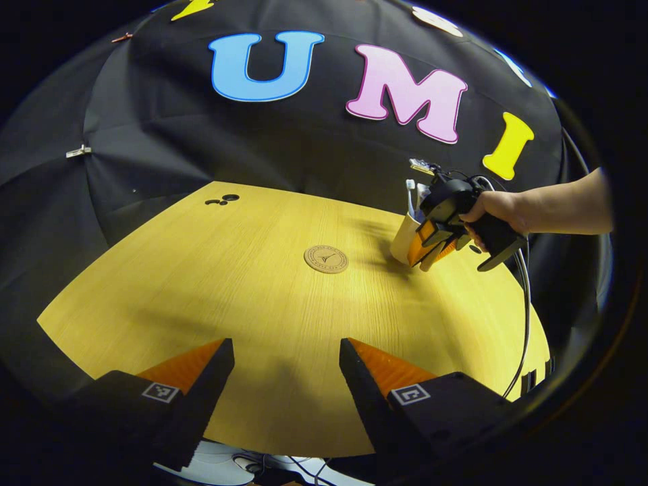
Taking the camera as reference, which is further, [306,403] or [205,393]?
[306,403]

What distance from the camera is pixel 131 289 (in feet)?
0.794

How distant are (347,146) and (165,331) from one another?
679 mm

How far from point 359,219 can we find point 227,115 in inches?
21.99

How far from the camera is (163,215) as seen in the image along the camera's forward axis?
0.456 meters

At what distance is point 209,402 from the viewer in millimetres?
71

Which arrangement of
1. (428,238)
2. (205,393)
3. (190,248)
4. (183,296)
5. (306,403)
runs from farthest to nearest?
(190,248) > (428,238) > (183,296) > (306,403) > (205,393)

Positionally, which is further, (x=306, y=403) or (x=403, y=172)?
(x=403, y=172)

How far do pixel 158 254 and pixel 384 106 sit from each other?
710mm

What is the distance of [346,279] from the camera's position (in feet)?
1.301

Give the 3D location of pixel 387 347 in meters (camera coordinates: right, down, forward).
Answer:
(0.101, 0.172, 0.276)

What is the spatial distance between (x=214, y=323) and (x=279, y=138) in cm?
60.3

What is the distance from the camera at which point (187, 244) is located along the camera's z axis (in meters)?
0.380

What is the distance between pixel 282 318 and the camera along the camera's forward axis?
29.0cm

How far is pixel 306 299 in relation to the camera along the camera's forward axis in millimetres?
334

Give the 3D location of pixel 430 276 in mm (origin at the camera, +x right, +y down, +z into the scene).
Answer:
(253, 85, 460)

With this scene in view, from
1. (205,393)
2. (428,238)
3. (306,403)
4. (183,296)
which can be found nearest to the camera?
(205,393)

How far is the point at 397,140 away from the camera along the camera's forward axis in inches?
22.29

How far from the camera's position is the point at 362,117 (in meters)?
0.523

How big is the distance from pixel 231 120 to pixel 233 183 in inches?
10.87

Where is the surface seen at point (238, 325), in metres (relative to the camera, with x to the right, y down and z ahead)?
(-0.114, 0.130, 0.260)

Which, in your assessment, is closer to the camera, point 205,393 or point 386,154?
point 205,393

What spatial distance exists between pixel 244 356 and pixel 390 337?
213 millimetres
